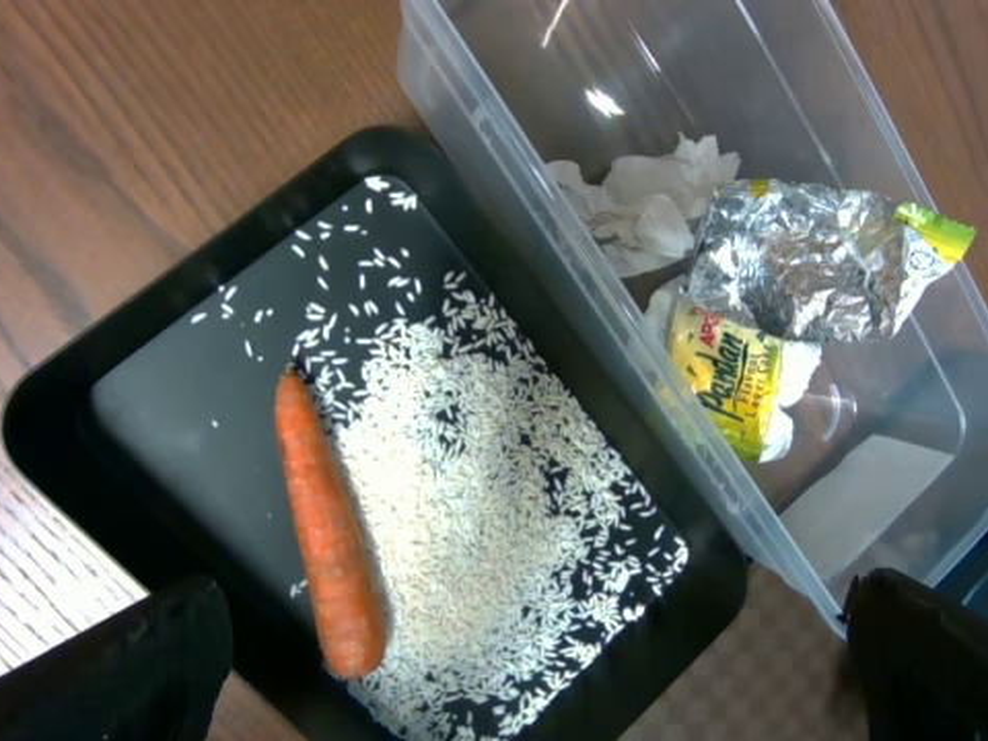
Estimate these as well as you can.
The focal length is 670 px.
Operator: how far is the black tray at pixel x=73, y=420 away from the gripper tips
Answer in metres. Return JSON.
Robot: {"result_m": 0.247}
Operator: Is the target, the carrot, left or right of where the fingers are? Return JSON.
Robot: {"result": "left"}
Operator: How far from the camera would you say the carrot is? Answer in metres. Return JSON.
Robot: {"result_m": 0.272}
